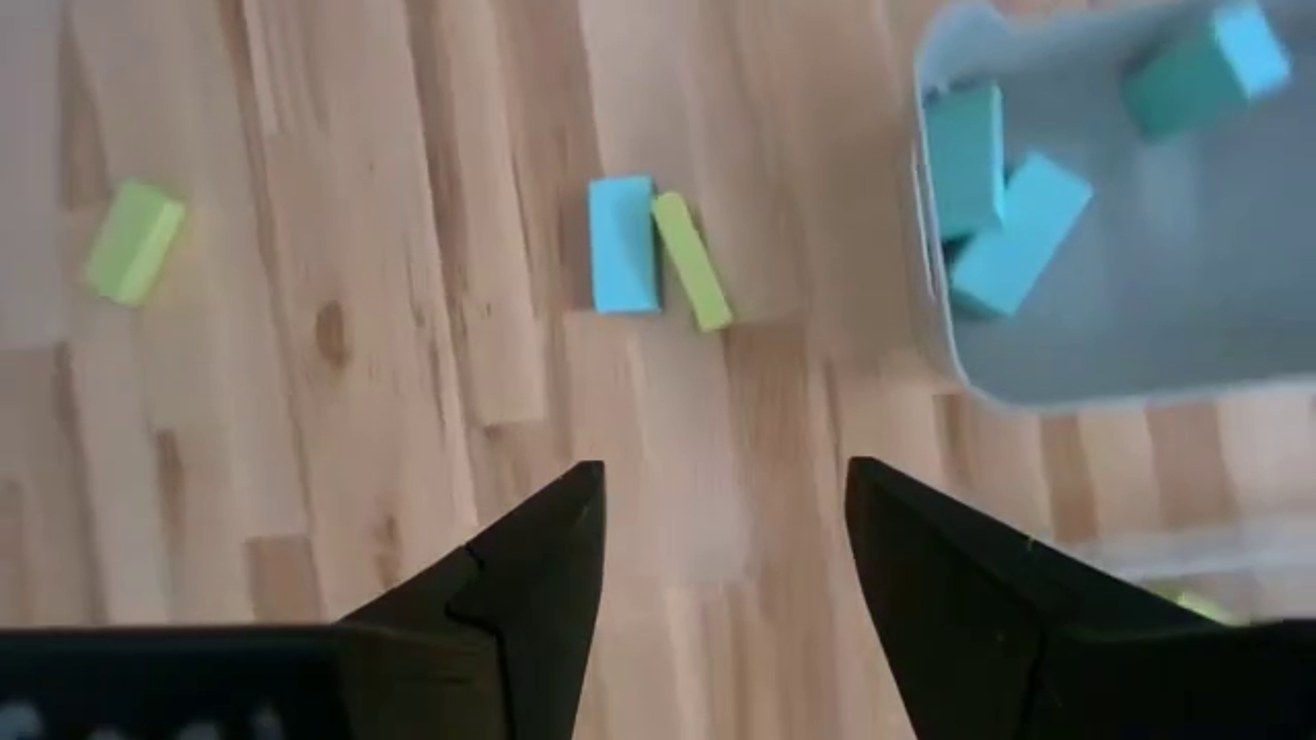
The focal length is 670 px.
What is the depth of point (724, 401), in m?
0.314
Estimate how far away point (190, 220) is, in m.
0.346
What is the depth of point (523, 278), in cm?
32.5
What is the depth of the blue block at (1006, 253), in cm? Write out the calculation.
True size ≈ 6.5 cm
Endpoints: (968, 309), (1064, 171)
Size in pixels = √((1064 - 968)² + (309 - 171)²) = 168 px
Depth = focal length × true size / size in pixels = 670 × 6.5 / 168 = 25.9 cm
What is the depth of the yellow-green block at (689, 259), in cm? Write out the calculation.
True size ≈ 6.3 cm
Endpoints: (662, 195), (719, 327)
Size in pixels = √((719 - 662)² + (327 - 195)²) = 144 px
Depth = focal length × true size / size in pixels = 670 × 6.3 / 144 = 29.3 cm
